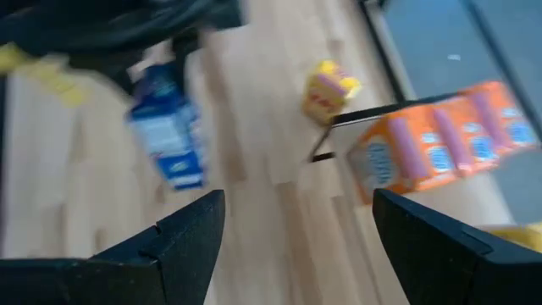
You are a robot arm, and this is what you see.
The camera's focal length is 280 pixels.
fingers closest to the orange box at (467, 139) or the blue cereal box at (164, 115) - The blue cereal box.
